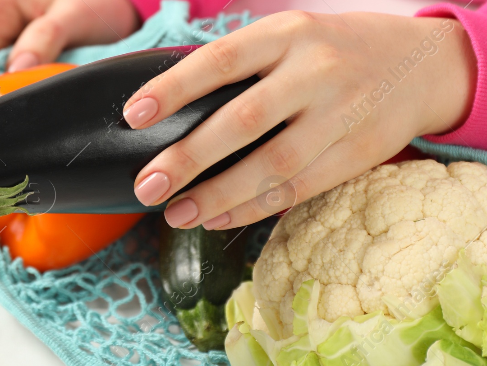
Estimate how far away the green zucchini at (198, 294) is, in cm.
58.6
